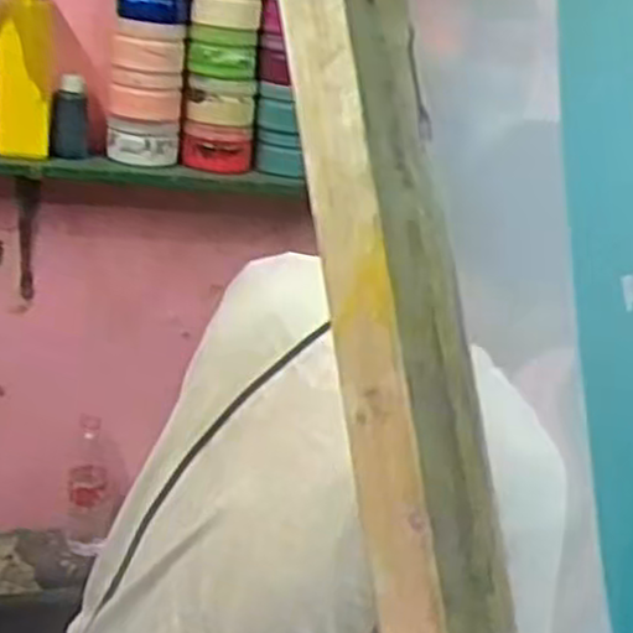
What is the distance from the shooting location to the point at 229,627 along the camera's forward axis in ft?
2.472

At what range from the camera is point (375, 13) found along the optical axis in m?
0.329

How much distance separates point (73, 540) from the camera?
1548 mm

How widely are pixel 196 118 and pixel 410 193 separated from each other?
98.9cm

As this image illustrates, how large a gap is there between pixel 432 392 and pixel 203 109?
3.350 ft

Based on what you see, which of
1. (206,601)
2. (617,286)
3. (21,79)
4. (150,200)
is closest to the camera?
(617,286)

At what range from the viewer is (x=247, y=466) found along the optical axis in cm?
78.5

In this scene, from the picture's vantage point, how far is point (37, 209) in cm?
135.2

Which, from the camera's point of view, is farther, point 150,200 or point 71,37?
point 150,200

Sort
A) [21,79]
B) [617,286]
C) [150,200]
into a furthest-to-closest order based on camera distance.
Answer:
[150,200] > [21,79] > [617,286]

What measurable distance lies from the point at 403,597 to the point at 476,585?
0.024 metres

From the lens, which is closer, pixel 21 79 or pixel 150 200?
pixel 21 79

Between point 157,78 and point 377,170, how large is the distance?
0.972 meters

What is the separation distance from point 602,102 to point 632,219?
0.036 metres

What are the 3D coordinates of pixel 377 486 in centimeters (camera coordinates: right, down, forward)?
(2.0, 5.5, 31.5)

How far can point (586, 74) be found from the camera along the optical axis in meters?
0.296

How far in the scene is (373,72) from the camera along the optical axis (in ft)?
1.056

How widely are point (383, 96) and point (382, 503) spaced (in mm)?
133

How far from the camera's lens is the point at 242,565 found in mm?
764

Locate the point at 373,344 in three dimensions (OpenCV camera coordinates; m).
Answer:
(0.018, 0.009, 0.312)

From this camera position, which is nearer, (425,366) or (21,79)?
(425,366)

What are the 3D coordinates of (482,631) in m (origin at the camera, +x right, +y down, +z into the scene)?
(0.053, 0.101, 0.307)

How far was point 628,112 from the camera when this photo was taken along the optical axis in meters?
0.288
